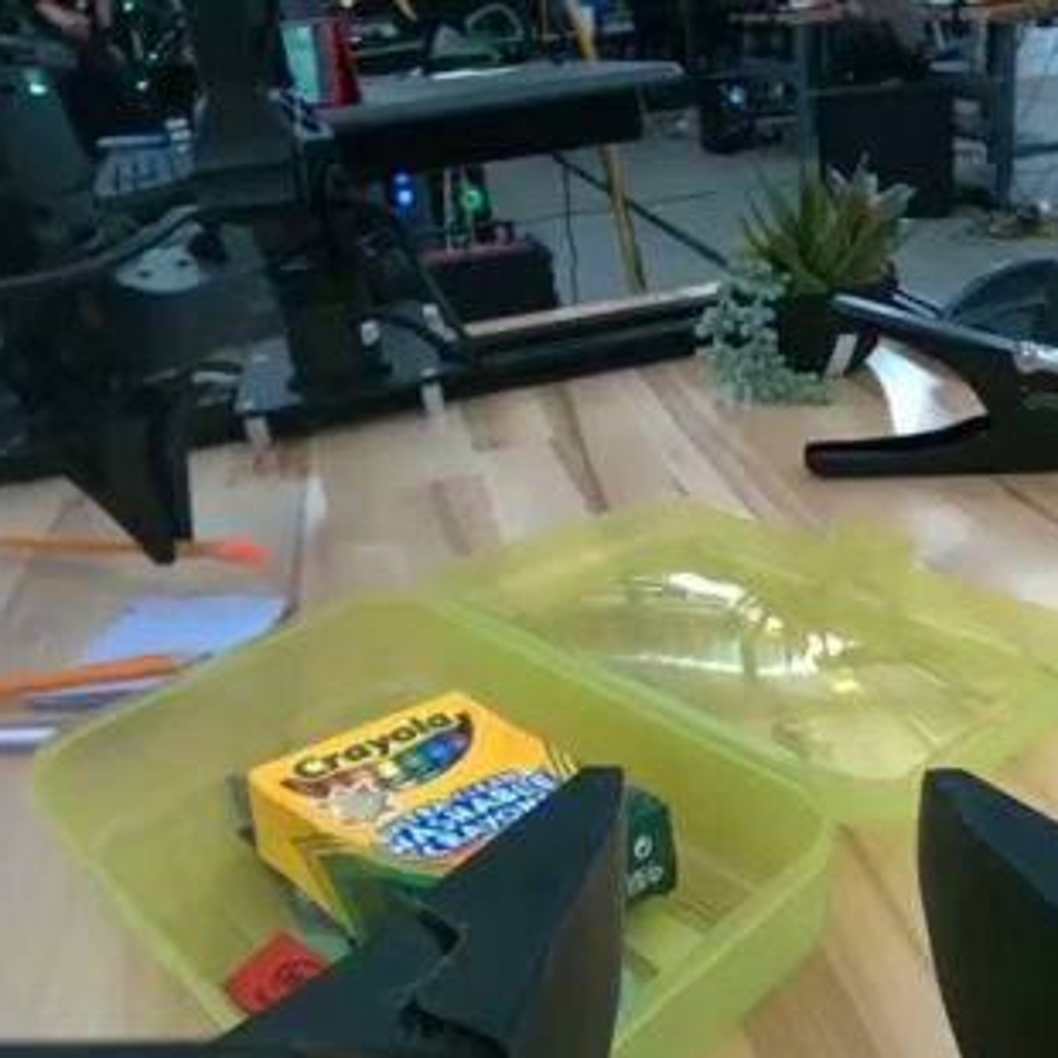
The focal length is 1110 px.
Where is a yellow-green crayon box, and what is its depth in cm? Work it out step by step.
Pixel: (390, 800)
Endpoints: (282, 872), (492, 713)
Size in pixels = √((492 − 282)² + (872 − 713)²) = 263 px
Actual size ≈ 7.4 cm
Depth = focal length × actual size ÷ size in pixels = 1110 × 7.4 ÷ 263 = 31.2 cm
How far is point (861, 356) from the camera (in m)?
0.632
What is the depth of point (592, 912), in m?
0.081
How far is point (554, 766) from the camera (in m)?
0.313
